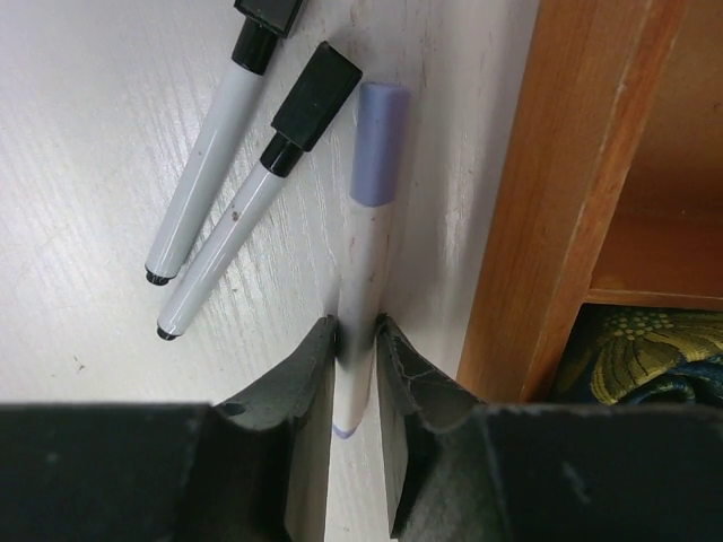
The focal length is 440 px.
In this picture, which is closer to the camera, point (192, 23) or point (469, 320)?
point (192, 23)

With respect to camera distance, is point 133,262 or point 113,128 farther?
point 133,262

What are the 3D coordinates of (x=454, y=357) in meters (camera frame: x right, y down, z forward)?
(0.034, 0.031, 0.160)

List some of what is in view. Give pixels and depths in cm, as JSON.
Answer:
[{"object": "pen", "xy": [364, 260], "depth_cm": 12.4}, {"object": "desk", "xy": [103, 226], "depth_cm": 13.6}, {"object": "wooden tray", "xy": [531, 203], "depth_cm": 10.4}]

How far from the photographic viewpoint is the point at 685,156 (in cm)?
12.0

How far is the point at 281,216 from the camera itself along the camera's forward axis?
134 mm

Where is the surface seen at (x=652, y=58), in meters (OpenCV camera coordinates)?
(0.045, -0.033, 0.068)

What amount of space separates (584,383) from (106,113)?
0.137 meters

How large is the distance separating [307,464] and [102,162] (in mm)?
109

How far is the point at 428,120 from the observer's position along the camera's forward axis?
0.395ft

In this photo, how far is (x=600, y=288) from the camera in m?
0.089

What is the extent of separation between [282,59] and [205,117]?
0.089 ft

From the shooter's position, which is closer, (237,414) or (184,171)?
(237,414)

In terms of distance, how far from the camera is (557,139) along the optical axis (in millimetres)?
91

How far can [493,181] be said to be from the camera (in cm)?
12.8

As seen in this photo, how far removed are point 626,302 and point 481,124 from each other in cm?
6.0

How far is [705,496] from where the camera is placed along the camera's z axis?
0.031 meters

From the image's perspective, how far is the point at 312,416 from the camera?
73mm
